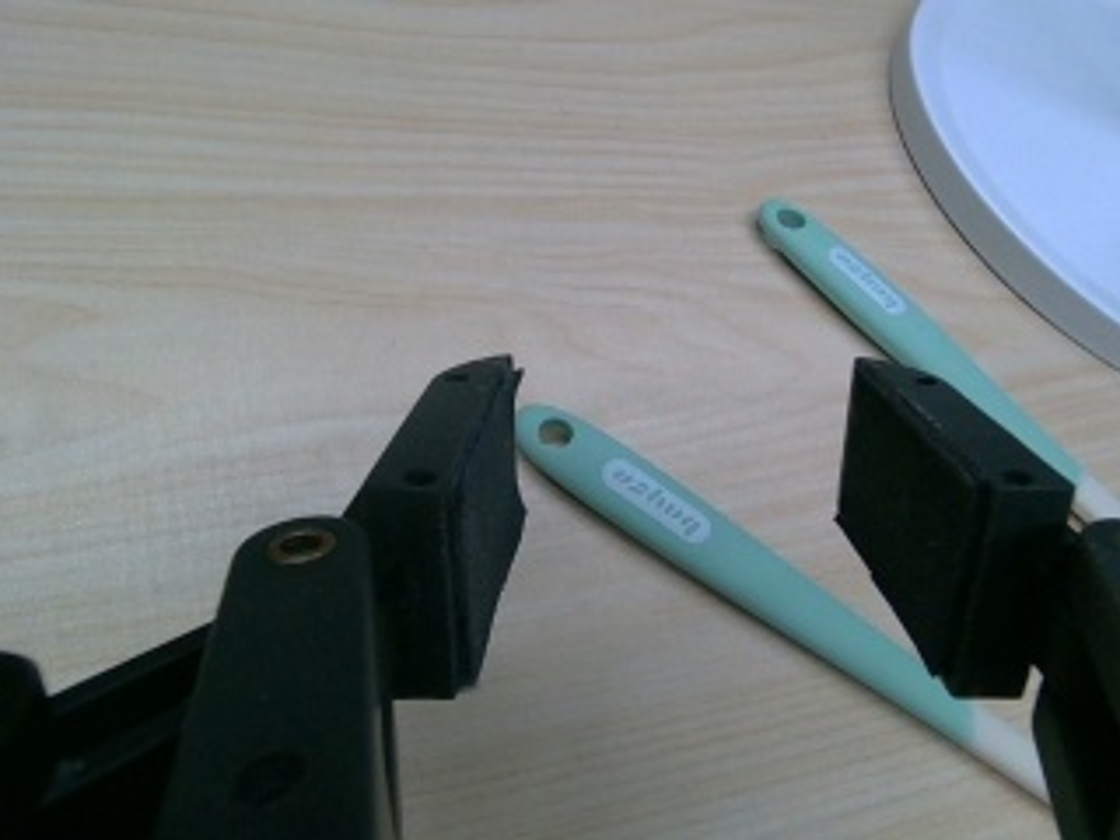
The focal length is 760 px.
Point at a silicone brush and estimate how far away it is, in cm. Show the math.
Pixel: (600, 470)
Endpoints: (769, 623), (803, 575)
Apparent size = sqrt((803 - 769)**2 + (623 - 575)**2) = 59 px
True size ~ 1.2 cm
Distance from the camera = focal length * true size / apparent size = 760 * 1.2 / 59 = 15.5 cm
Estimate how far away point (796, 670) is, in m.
0.150
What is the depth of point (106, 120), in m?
0.174
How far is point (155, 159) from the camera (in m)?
0.172
